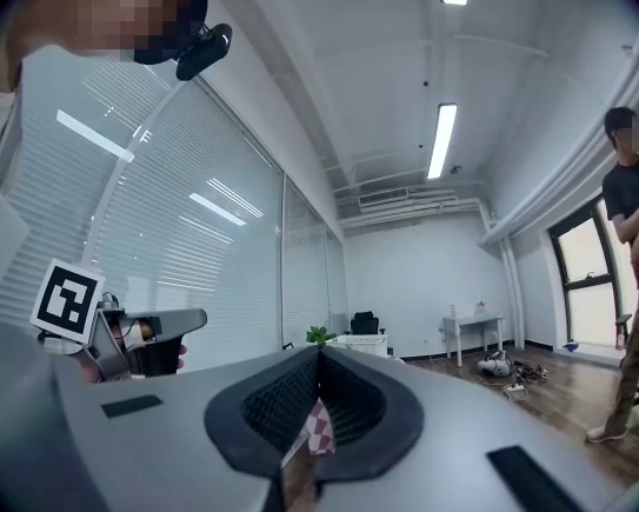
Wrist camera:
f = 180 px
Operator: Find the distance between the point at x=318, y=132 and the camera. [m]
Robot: 2.410 m
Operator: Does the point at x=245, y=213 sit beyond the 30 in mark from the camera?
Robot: yep
